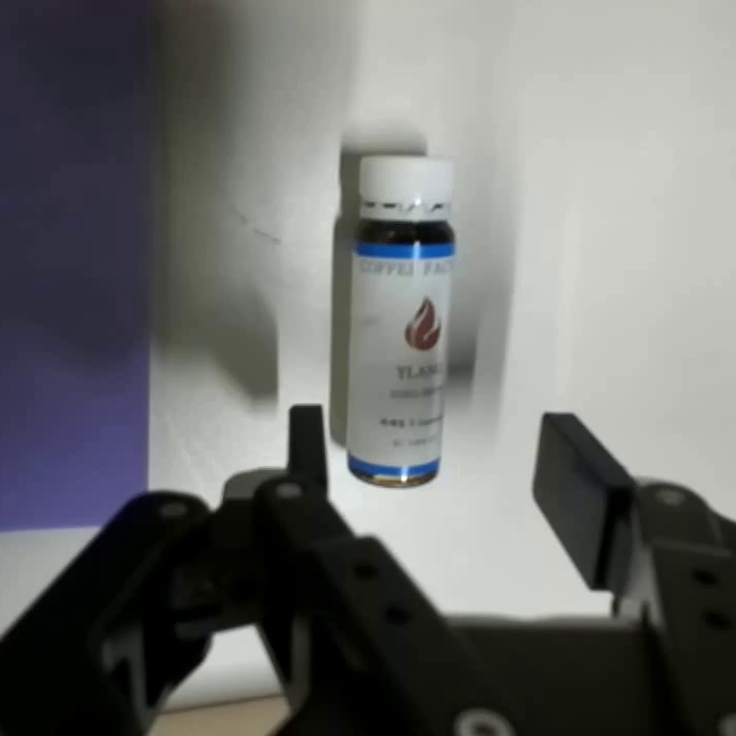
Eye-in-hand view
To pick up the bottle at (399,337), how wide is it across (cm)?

approx. 2.3 cm

